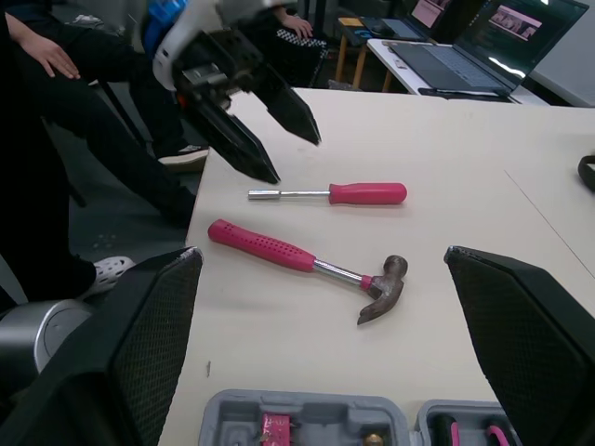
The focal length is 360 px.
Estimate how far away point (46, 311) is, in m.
0.311
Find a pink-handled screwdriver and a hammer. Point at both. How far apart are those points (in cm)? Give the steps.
Pink-handled screwdriver: at (358, 192), depth ≈ 38.9 cm
Hammer: at (385, 287), depth ≈ 29.4 cm
Gap in the image plane ≈ 8.6 cm
Depth gap = 38.9 − 29.4 = 9.5 cm
Distance = √(gap in the image plane² + depth gap²) = √(8.6² + 9.5²) = 12.8 cm
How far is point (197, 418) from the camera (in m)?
0.227
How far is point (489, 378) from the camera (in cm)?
8.3
